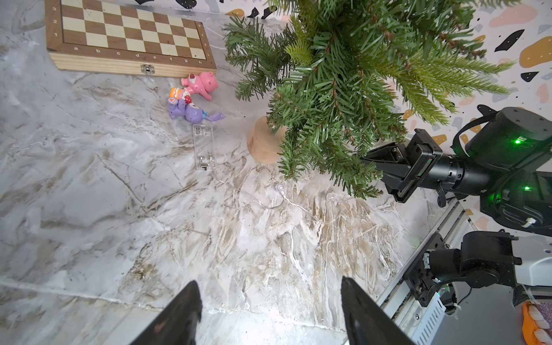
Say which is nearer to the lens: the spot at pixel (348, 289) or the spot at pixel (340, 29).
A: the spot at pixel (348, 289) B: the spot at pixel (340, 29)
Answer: A
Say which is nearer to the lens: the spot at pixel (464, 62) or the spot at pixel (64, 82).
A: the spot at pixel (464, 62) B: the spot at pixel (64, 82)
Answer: A
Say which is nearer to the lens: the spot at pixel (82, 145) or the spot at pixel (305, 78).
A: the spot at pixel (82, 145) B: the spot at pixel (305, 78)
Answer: B
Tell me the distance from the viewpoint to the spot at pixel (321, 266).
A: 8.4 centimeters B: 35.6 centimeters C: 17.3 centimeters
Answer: B
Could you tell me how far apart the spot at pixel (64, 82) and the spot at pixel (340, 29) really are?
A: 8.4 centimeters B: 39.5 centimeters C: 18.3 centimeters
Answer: B
